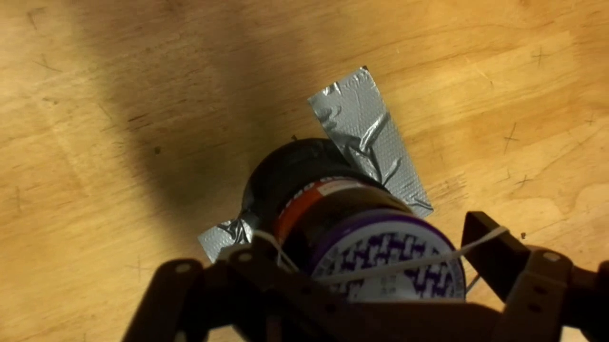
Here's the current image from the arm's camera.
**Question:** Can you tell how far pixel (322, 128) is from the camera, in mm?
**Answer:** 246

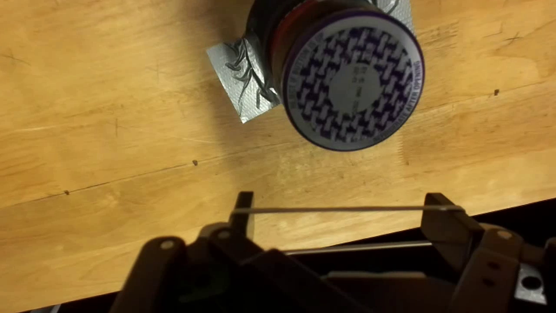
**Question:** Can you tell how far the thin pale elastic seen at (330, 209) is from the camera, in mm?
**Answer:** 336

